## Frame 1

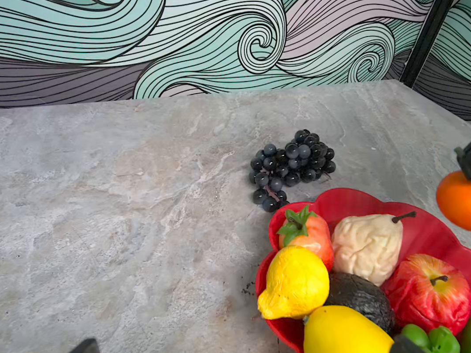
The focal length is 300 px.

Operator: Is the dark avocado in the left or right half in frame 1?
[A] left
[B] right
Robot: B
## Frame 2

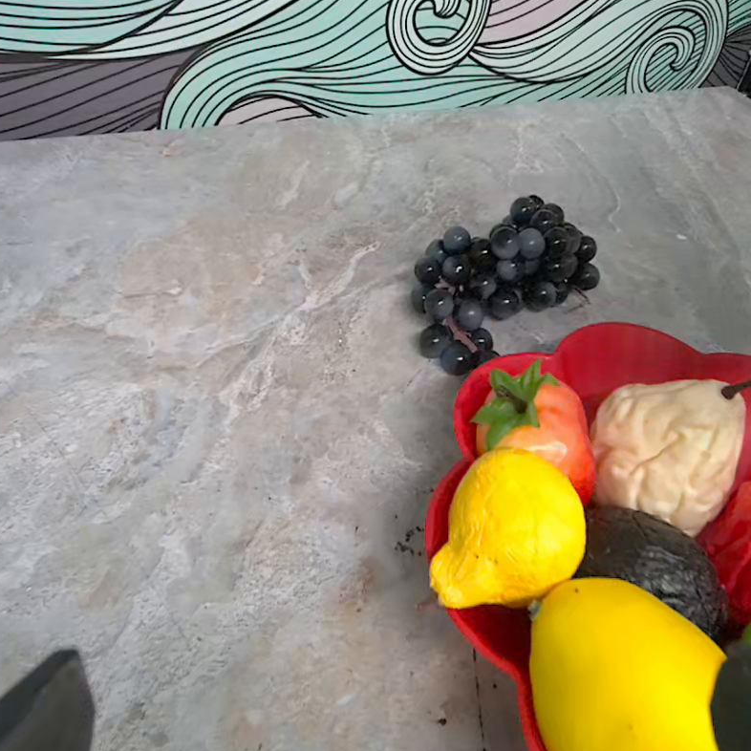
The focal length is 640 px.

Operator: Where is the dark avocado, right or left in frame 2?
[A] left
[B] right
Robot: B
